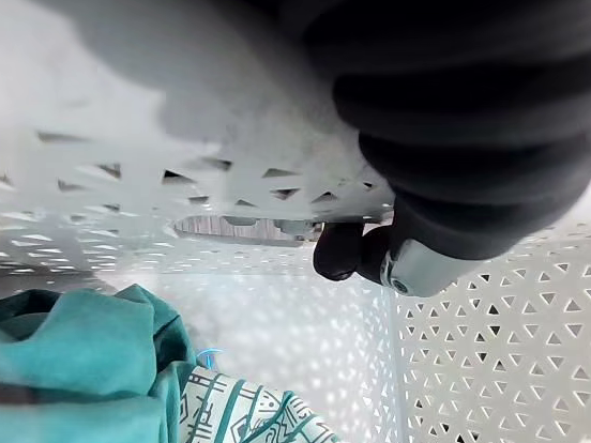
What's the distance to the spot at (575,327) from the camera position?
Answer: approx. 168 millimeters
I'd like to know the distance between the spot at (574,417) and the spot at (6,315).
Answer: approx. 270 millimeters
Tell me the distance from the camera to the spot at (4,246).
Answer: approx. 111 millimeters
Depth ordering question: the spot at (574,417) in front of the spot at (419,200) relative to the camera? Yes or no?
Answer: no
